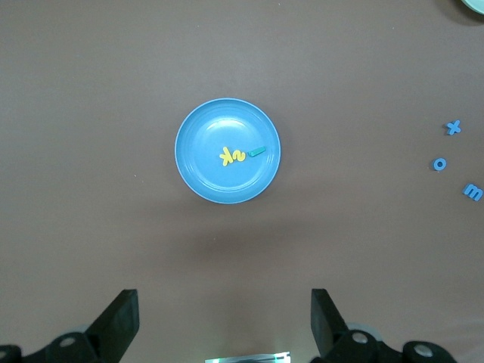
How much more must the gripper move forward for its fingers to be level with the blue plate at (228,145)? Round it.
41 centimeters
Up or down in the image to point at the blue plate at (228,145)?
Up
